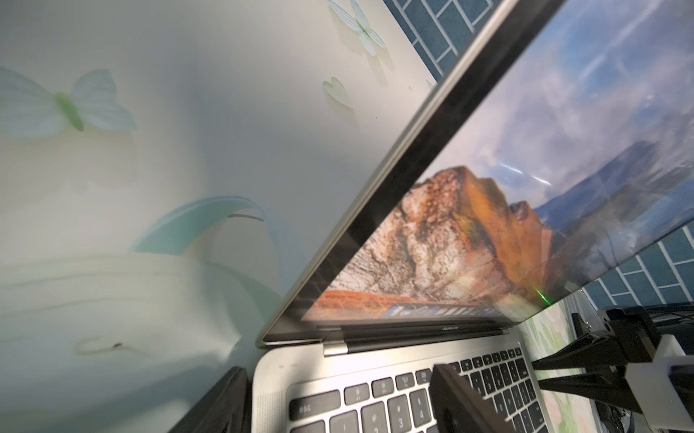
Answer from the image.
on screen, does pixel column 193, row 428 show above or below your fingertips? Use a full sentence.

In the 2D image, pixel column 193, row 428 is below the fingertips.

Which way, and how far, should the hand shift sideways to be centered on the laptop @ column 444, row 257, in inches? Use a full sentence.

With respect to the gripper tips, the lateral displacement of the laptop @ column 444, row 257 is 1.7 in right.

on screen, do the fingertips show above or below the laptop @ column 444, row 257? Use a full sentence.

In the photo, the fingertips are below the laptop @ column 444, row 257.

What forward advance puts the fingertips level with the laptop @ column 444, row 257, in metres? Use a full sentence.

The laptop @ column 444, row 257 lies ahead of the gripper tips, along the gripper axis, by 0.020 m.

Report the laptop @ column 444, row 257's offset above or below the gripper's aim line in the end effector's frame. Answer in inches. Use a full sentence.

The gripper's vertical error to the laptop @ column 444, row 257, expressed in its own frame, is 1.4 in up.

